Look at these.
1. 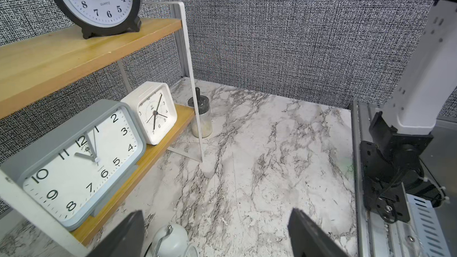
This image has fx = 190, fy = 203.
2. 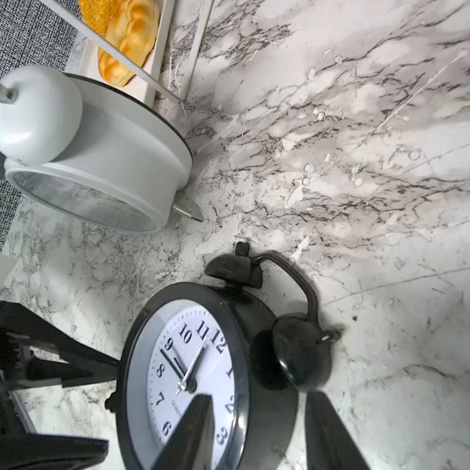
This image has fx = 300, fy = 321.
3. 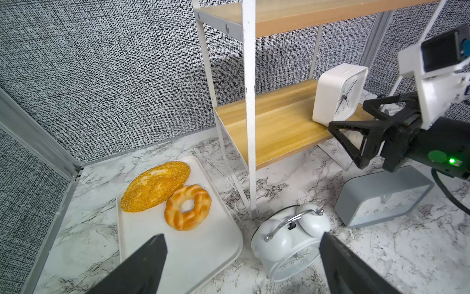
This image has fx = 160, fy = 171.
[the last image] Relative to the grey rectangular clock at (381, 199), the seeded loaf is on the left in the image.
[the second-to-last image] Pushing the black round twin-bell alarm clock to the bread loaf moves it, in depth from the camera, farther
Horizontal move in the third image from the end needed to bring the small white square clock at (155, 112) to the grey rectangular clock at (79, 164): left.
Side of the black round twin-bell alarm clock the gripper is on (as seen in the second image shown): right
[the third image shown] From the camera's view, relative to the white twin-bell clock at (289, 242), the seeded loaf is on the left.
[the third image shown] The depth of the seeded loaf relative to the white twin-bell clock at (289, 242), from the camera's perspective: farther.
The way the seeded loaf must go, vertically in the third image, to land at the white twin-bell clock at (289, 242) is down.
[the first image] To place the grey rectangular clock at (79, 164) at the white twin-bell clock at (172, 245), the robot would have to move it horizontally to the right in the image.
